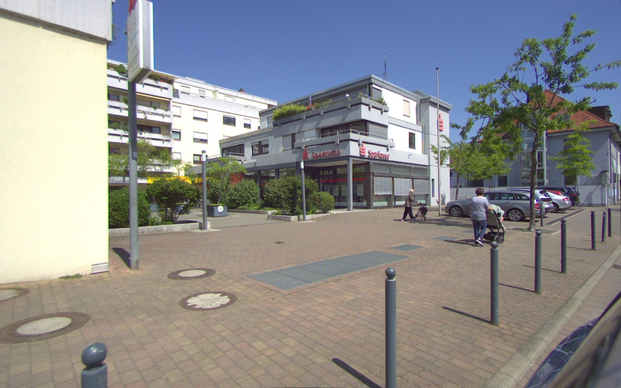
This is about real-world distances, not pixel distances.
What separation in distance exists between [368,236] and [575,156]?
25825 mm

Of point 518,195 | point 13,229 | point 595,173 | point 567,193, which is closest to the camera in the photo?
point 13,229

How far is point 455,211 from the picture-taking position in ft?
57.4

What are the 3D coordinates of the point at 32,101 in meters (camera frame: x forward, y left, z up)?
(4.93, 4.20, 1.31)

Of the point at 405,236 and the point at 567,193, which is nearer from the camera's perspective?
the point at 405,236

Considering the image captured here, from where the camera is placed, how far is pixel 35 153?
495cm

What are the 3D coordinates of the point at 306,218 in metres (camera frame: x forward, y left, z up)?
(16.31, 0.01, -1.37)

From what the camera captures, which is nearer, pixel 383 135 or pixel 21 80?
pixel 21 80

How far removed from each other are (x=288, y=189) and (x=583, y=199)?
2931cm

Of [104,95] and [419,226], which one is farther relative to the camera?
[419,226]

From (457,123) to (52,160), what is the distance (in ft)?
44.3

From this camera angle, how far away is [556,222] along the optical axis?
14.6 metres

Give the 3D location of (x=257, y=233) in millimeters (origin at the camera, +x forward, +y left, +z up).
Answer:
(10809, 1640, -1394)

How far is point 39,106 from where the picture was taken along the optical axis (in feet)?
16.3

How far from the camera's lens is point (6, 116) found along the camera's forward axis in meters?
4.71

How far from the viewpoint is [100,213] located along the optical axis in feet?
18.1

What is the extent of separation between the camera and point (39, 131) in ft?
16.3

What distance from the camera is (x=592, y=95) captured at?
11.0 meters

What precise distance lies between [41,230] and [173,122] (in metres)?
36.0

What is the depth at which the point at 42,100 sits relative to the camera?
197 inches

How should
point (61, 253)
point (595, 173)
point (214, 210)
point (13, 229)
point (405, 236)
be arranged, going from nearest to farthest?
point (13, 229) → point (61, 253) → point (405, 236) → point (214, 210) → point (595, 173)

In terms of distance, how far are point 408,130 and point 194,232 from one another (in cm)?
2091

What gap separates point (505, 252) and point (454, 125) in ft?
23.7
